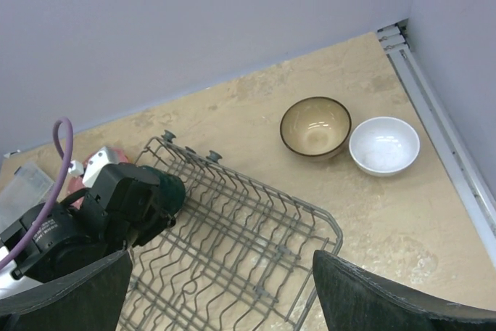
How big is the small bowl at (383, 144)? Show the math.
Actual span ≈ 10.6 cm
Edge pixels: (371, 119), (398, 172)
Span in the image = √((398 - 371)² + (172 - 119)²) = 59 px
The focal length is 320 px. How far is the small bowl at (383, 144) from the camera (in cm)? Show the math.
Distance from the camera = focal length · actual span / span in the image = 320 · 10.6 / 59 = 57.5 cm
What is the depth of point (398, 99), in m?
0.622
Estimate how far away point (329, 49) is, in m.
0.730
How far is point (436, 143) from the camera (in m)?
0.570
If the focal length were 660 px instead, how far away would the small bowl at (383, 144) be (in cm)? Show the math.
Distance from the camera = focal length · actual span / span in the image = 660 · 10.6 / 59 = 118.6 cm
